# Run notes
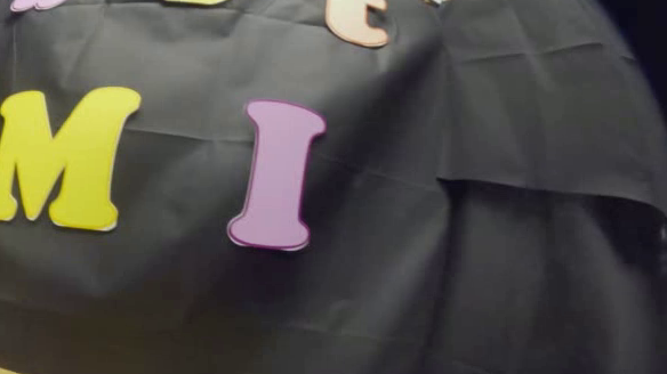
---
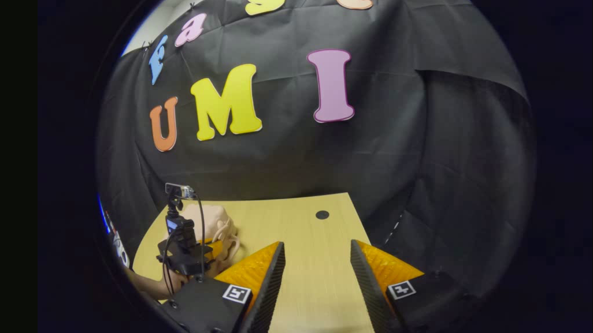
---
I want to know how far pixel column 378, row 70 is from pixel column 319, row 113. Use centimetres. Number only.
35.0
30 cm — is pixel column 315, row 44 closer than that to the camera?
Nope.
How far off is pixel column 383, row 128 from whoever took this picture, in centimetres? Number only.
77.4
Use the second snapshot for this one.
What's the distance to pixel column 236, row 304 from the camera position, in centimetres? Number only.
6.0
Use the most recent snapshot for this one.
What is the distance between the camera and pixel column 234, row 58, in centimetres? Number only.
63.2
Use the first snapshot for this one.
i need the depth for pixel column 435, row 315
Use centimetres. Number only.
89.5
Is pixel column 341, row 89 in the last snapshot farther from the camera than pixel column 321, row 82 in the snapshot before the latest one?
Nope.
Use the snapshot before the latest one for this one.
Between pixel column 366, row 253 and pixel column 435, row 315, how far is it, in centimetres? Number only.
27.5
